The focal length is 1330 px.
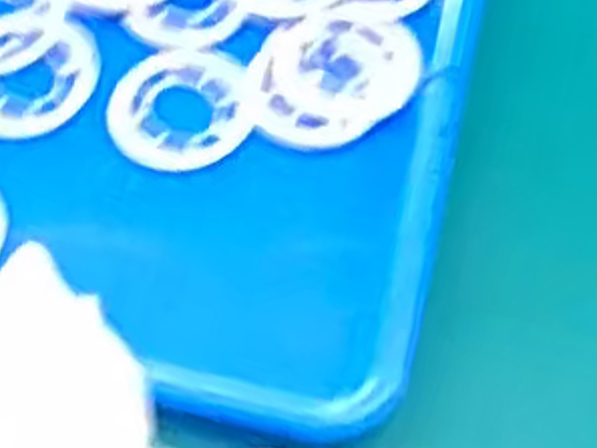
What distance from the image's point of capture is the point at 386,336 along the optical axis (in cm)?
48.2

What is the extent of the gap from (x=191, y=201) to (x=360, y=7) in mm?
112

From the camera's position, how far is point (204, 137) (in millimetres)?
541

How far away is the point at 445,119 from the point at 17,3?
0.196 meters

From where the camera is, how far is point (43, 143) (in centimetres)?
54.0

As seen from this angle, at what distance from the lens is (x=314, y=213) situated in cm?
53.2

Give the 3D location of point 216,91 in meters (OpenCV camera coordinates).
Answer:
(-0.035, -0.056, 0.555)

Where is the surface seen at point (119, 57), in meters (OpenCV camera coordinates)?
(-0.076, -0.071, 0.559)

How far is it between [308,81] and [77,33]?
10.3 centimetres

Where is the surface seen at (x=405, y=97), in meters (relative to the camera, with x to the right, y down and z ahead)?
(0.043, -0.052, 0.551)

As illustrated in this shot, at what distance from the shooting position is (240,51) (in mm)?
563

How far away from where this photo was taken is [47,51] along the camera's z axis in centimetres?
55.8

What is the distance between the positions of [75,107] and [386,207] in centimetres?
13.6

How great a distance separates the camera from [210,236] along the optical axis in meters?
0.532

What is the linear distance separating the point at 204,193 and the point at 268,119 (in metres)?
0.040

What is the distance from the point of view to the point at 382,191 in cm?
53.2

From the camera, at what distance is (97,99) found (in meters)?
0.550
